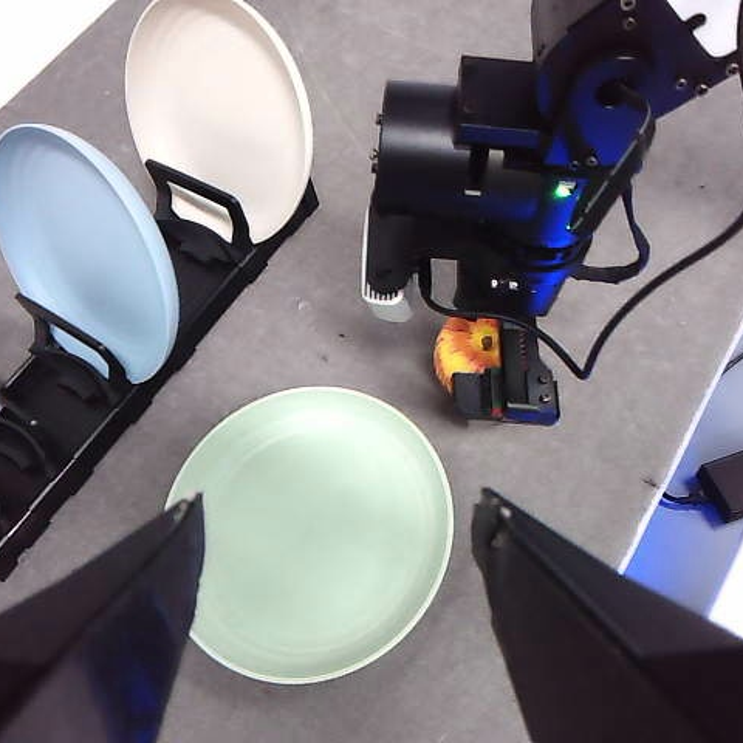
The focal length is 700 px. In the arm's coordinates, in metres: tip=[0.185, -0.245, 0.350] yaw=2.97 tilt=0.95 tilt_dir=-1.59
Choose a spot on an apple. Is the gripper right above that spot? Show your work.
Apple: at (462, 345)
Spot straight below the gripper: (466, 730)
Error right in the image ≈ 0.025 m
Error up in the image ≈ 0.220 m
Image right, in the arm's axes = (cos(yaw), sin(yaw)) = (cos(2.97), sin(2.97)) = (-0.985, 0.171)
Image up, in the arm's axes = (-sin(yaw), cos(yaw)) = (-0.171, -0.985)
Move = error right × image right + error up × image up = 0.025 × (-0.985, 0.171) + 0.220 × (-0.171, -0.985) = (-0.062, -0.212) m
Target = tip + move = (0.185, -0.245) + (-0.062, -0.212) = (0.123, -0.457) m
Distance to move = √((-0.062)² + (-0.212)²) = 0.221 m
Lined up (within 0.02 m)? 0.221 ≥ 0.02, so no
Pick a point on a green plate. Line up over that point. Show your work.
Green plate: at (316, 534)
Spot straight below the gripper: (466, 730)
Error right in the image ≈ -0.089 m
Error up in the image ≈ 0.121 m
Image right, in the arm's axes = (cos(yaw), sin(yaw)) = (cos(2.97), sin(2.97)) = (-0.985, 0.171)
Image up, in the arm's axes = (-sin(yaw), cos(yaw)) = (-0.171, -0.985)
Move = error right × image right + error up × image up = -0.089 × (-0.985, 0.171) + 0.121 × (-0.171, -0.985) = (0.067, -0.134) m
Target = tip + move = (0.185, -0.245) + (0.067, -0.134) = (0.252, -0.379) m
Distance to move = √(0.067² + (-0.134)²) = 0.150 m
Lined up before the move (within 0.02 m)? 0.150 ≥ 0.02, so no
